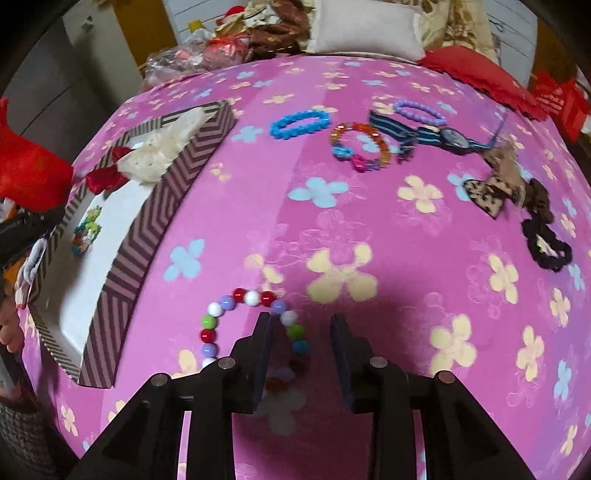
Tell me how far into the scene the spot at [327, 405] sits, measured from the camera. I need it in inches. 4.2
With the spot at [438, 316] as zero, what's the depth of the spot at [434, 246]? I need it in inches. 0.9
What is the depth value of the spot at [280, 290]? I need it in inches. 5.6
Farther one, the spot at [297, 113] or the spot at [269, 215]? spot at [297, 113]
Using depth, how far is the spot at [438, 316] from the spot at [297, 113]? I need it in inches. 10.1
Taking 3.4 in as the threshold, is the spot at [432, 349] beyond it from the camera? Yes
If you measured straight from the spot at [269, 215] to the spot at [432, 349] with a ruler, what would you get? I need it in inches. 5.8
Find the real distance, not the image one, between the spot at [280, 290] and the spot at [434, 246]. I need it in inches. 4.4
